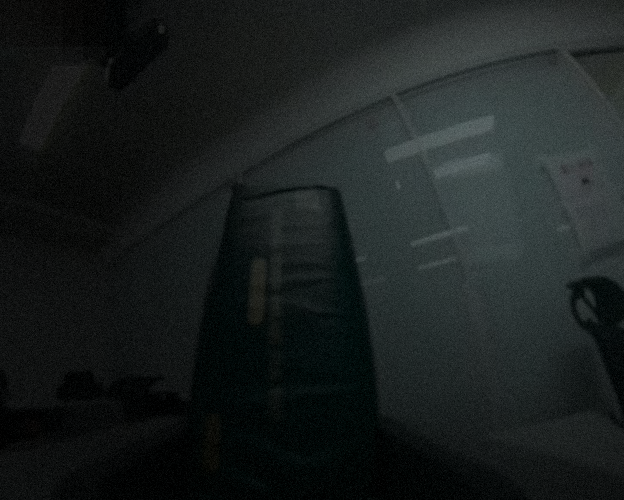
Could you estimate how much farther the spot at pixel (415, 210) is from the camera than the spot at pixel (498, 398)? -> 14.7 in.
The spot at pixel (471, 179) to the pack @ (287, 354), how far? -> 51.9 in.
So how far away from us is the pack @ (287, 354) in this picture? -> 3.4 in.
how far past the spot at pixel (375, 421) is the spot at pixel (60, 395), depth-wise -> 61.0 in.
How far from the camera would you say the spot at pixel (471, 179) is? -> 44.1 in.
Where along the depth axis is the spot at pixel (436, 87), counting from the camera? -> 51.6 in.
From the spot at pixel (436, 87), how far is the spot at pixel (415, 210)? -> 29.8 in.
